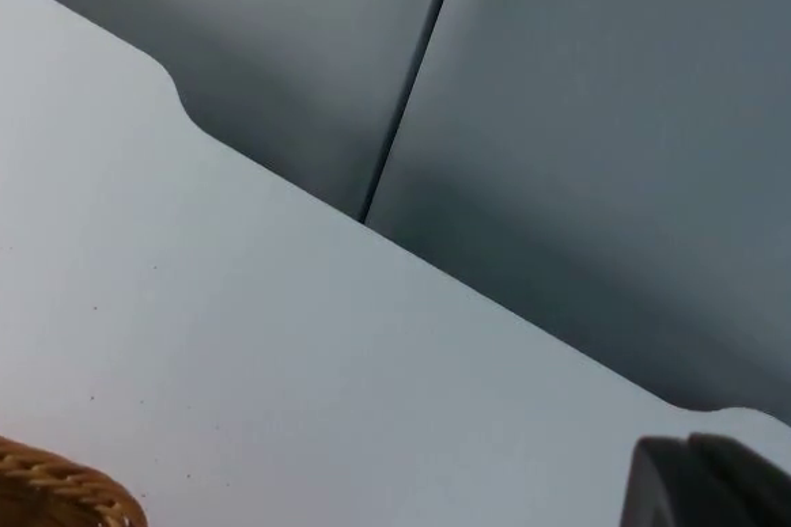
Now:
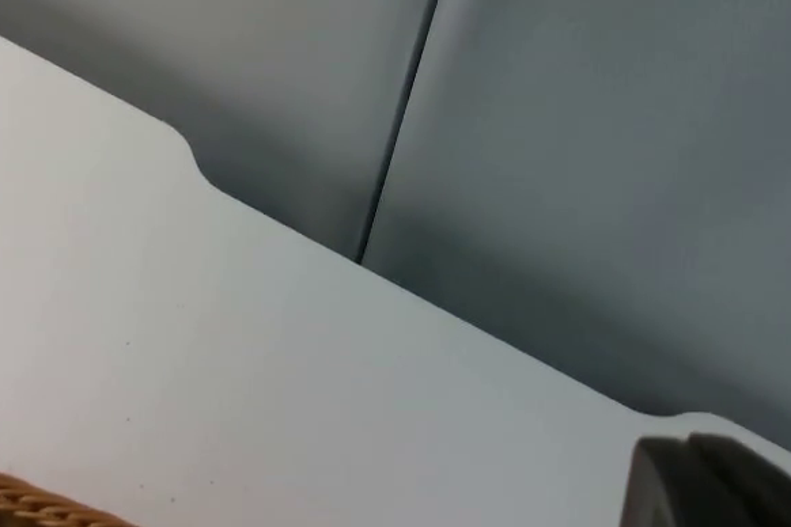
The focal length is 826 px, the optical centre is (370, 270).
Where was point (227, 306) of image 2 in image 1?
[214, 266]
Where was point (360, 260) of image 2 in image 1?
[365, 217]
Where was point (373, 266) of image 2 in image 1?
[378, 224]
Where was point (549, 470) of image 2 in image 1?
[574, 463]
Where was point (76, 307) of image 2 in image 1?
[40, 263]
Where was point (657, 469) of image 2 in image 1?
on the gripper
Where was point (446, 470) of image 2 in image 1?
[459, 461]
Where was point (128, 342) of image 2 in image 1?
[99, 306]
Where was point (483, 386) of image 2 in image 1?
[502, 365]
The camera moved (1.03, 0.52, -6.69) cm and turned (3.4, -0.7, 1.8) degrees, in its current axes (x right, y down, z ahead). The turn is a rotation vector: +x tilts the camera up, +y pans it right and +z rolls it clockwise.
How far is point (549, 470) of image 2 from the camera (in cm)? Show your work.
Match in image 1: (574, 463)
Lens distortion: small
With the camera's turn undone = (574, 463) rotated by (-3.4, 0.7, -1.8) degrees = (595, 509)
Disparity in x = 595 − 549 = 46 px
Pixels from centre = 595 − 370 = 225 px
Depth = (focal length × move right − pixels from centre × move ahead) ÷ disparity = (826 × 1.03 − 225 × (-6.69)) ÷ 46 = (850.78 − (-1505.25)) ÷ 46 = 2356.03 ÷ 46 = 51.2 cm
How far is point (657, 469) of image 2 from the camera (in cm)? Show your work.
Match in image 1: it moves with the camera, so can't triangulate
Depth by eye ≈ 10.7 cm
